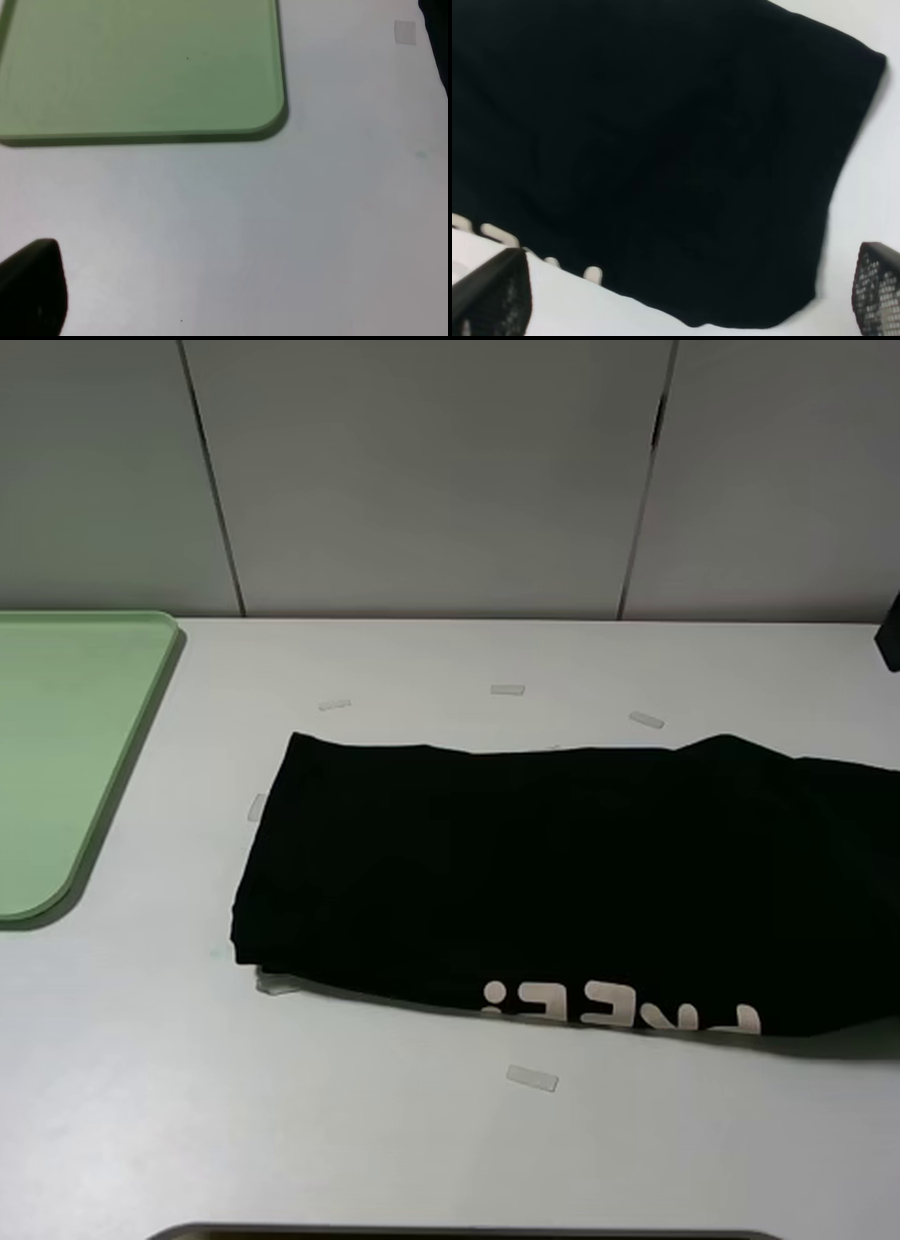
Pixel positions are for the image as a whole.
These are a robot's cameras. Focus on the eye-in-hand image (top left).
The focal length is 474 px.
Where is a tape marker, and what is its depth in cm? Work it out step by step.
Location: (406, 31)
Edge pixels: (394, 32), (414, 32)
Size in pixels = 414 - 394 = 20 px
Physical size: about 1.9 cm
Distance from the camera = focal length * physical size / size in pixels = 474 * 1.9 / 20 = 45.0 cm
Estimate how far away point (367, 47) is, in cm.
44.3
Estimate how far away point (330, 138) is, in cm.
39.5
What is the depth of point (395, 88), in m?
0.420
